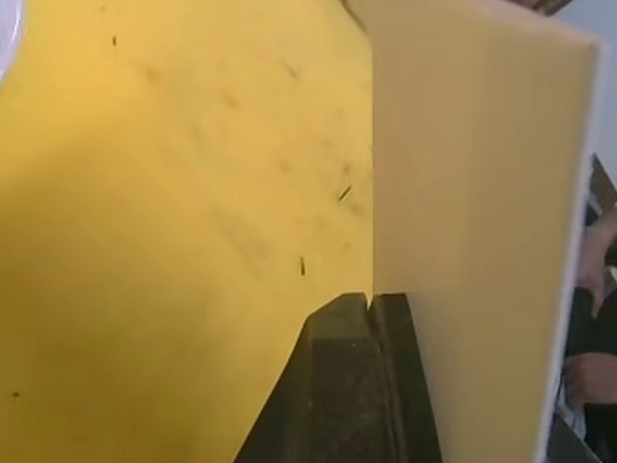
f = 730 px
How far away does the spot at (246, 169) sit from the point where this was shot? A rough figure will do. 20 centimeters
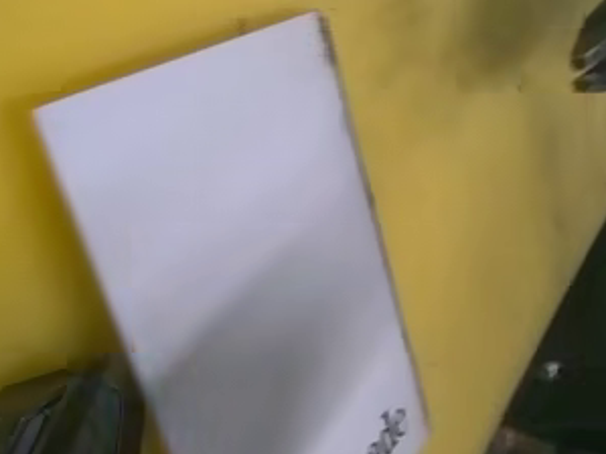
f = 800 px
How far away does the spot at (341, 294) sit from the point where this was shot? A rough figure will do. 13 centimeters
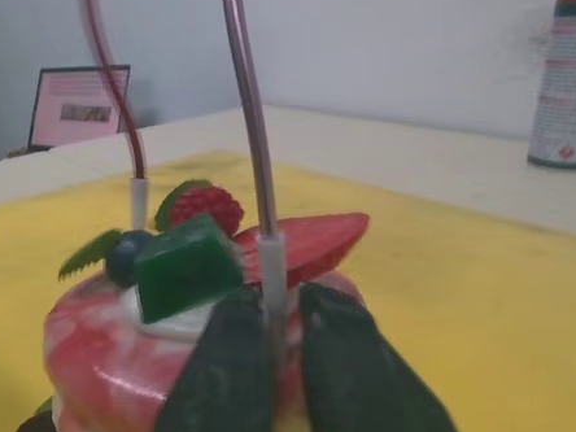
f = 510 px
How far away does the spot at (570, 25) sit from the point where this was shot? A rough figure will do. 46 centimeters
